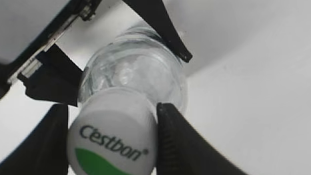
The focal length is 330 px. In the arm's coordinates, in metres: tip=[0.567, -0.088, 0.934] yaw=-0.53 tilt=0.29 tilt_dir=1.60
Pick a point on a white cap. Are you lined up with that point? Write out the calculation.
White cap: at (112, 140)
Where the gripper would land: (113, 130)
Gap right in the picture ≈ 0.002 m
Gap up in the picture ≈ 0.005 m, ignoring height (the point only appears below the landing spot because of the viewpoint)
Picture right, in the arm's axes = (cos(yaw), sin(yaw)) = (cos(-0.53), sin(-0.53)) = (0.863, -0.506)
Picture up, in the arm's axes = (-sin(yaw), cos(yaw)) = (0.506, 0.863)
Move = gap right * picture right + gap up * picture up = 0.002 * (0.863, -0.506) + 0.005 * (0.506, 0.863) = (0.004, 0.003) m
New position = tip + move = (0.567, -0.088) + (0.004, 0.003) = (0.571, -0.085) m
Distance to move = sqrt(0.004^2 + 0.003^2) = 0.005 m
Lined up (within 0.02 m)? 0.005 < 0.02, so yes
